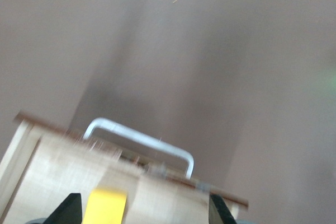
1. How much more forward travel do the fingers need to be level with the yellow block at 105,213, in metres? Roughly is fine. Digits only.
0.11
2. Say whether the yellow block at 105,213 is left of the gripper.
Yes.
